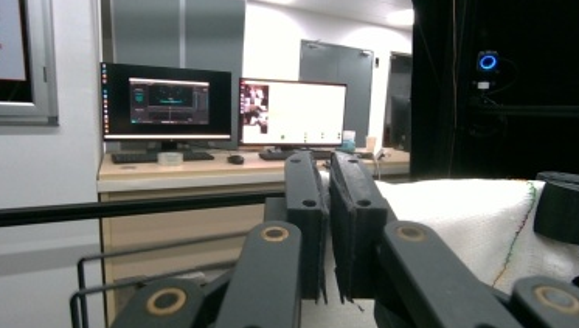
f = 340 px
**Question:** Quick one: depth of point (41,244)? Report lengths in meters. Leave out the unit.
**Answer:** 1.129

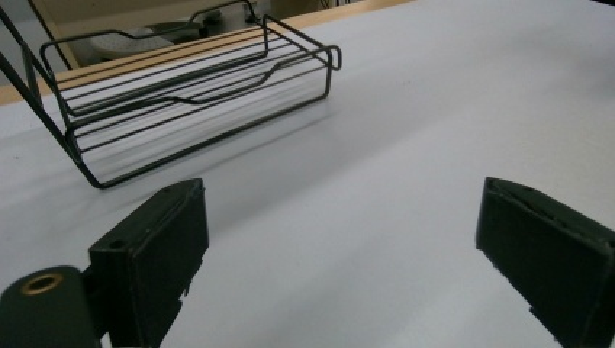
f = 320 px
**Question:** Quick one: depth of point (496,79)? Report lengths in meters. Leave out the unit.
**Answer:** 0.318

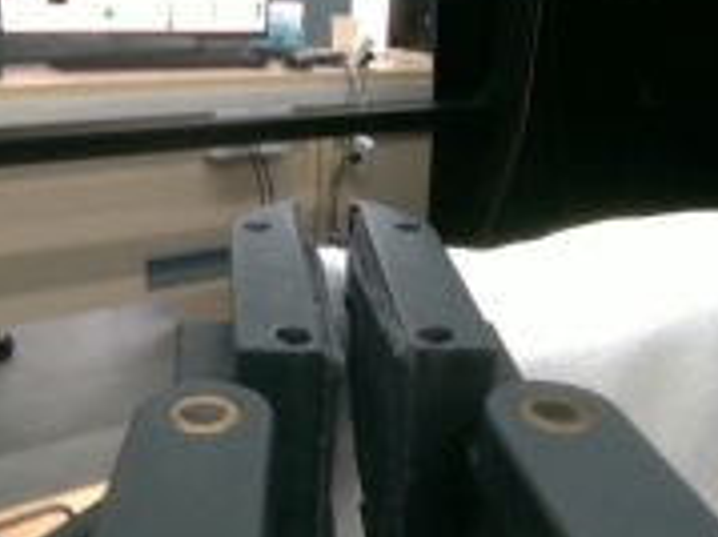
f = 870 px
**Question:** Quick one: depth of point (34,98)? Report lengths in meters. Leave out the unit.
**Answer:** 1.329

